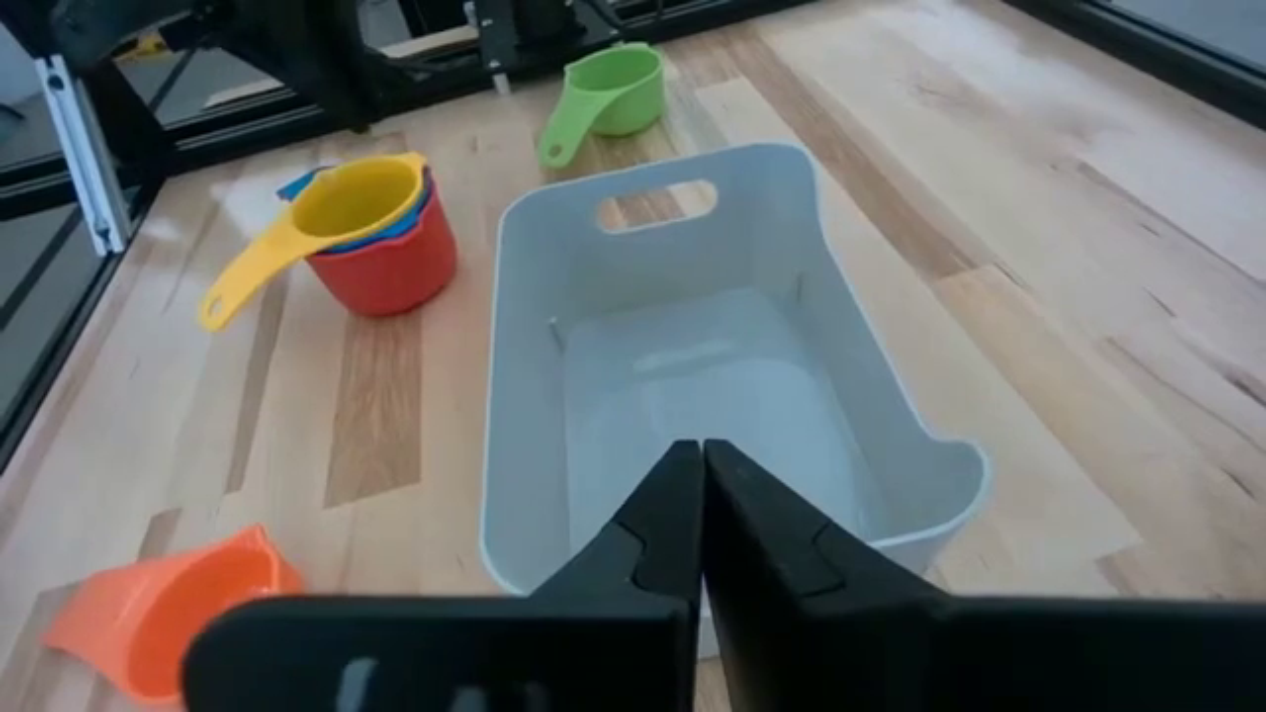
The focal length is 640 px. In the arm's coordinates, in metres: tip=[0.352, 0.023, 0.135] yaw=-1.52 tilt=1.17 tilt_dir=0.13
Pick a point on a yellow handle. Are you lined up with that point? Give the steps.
Yellow handle: pixel (279, 248)
Spot straight below the gripper: below the picture
Offset right in the picture: about -0.219 m
Offset up in the picture: about 0.216 m
Picture right, in the arm's axes = (cos(yaw), sin(yaw)) = (cos(-1.52), sin(-1.52)) = (0.051, -0.999)
Picture up, in the arm's axes = (-sin(yaw), cos(yaw)) = (0.999, 0.051)
Move = offset right * picture right + offset up * picture up = -0.219 * (0.051, -0.999) + 0.216 * (0.999, 0.051) = (0.205, 0.230) m
Goal = tip + move = (0.352, 0.023) + (0.205, 0.230) = (0.557, 0.253) m
Distance to move = sqrt(0.205^2 + 0.230^2) = 0.308 m
Lined up (within 0.02 m)? 0.308 >= 0.02, so no
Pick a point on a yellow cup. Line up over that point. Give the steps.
Yellow cup: pixel (359, 196)
Spot straight below the gripper: below the picture
Offset right in the picture: about -0.197 m
Offset up in the picture: about 0.274 m
Picture right, in the arm's axes = (cos(yaw), sin(yaw)) = (cos(-1.52), sin(-1.52)) = (0.051, -0.999)
Picture up, in the arm's axes = (-sin(yaw), cos(yaw)) = (0.999, 0.051)
Move = offset right * picture right + offset up * picture up = -0.197 * (0.051, -0.999) + 0.274 * (0.999, 0.051) = (0.264, 0.211) m
Goal = tip + move = (0.352, 0.023) + (0.264, 0.211) = (0.616, 0.234) m
Distance to move = sqrt(0.264^2 + 0.211^2) = 0.338 m
Lined up before moving (within 0.02 m)? 0.338 >= 0.02, so no
